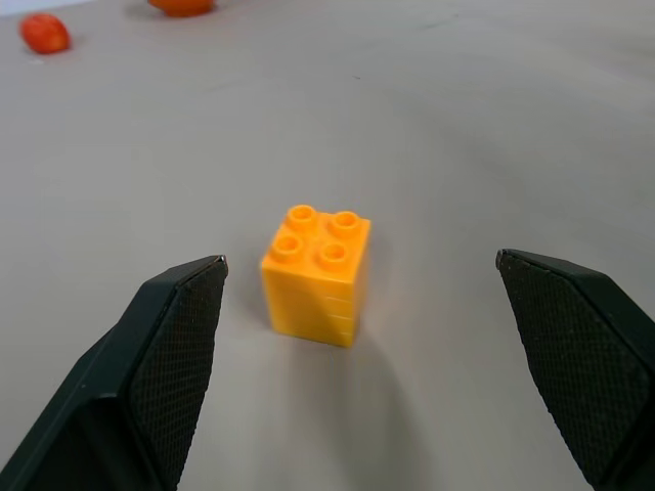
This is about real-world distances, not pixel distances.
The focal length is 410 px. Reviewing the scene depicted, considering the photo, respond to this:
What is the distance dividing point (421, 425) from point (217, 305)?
76 millimetres

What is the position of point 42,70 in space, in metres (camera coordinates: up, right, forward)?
(0.161, -0.263, 0.365)

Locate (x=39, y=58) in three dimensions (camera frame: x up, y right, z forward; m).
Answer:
(0.182, -0.282, 0.388)

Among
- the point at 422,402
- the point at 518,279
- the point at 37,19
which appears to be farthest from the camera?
the point at 37,19

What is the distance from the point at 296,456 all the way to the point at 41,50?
1.449 feet

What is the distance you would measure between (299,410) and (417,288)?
0.222ft

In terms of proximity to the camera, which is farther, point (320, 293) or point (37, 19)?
point (37, 19)

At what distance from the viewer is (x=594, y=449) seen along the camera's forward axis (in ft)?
0.22

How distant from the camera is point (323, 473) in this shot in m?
0.12

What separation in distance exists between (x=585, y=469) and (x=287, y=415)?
0.277ft

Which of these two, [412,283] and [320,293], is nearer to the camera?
[320,293]

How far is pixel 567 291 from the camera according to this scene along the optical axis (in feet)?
0.24

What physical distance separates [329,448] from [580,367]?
0.08 metres

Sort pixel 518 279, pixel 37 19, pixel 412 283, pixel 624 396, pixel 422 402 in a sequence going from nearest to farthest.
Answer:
pixel 624 396 → pixel 518 279 → pixel 422 402 → pixel 412 283 → pixel 37 19

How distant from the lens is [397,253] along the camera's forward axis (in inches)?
7.03

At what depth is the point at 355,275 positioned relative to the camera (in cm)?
13.0

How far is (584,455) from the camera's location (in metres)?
0.07

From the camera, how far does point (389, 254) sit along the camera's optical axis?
0.585 feet

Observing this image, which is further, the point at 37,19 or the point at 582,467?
the point at 37,19

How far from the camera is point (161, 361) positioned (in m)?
0.06

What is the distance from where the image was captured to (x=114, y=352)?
0.06 metres

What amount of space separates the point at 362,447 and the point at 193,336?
0.07 metres

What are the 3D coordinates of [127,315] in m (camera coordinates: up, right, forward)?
(-0.012, -0.034, 0.068)
